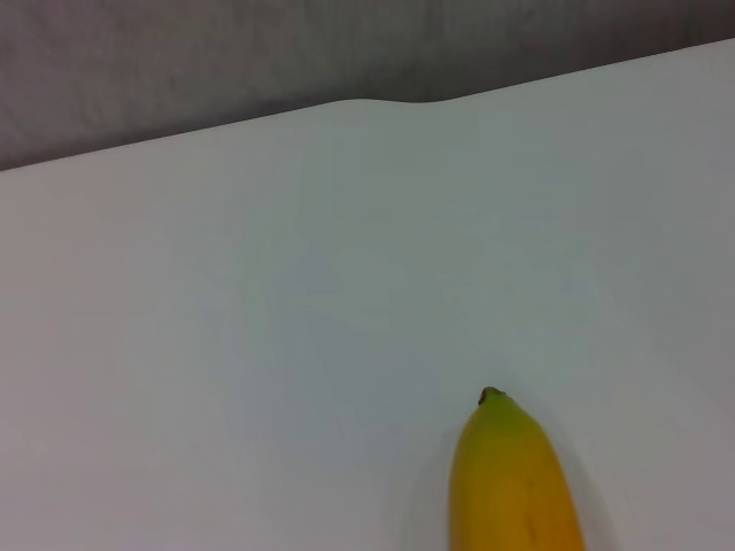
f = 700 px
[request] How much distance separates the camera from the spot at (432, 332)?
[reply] I'd estimate 0.342 meters.
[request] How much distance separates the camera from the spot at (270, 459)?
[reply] I'd estimate 0.311 meters.
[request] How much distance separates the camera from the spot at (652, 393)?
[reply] I'd estimate 0.313 meters.
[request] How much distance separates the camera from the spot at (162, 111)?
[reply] I'd estimate 0.443 meters.
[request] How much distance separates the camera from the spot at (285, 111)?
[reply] I'd estimate 0.445 meters.
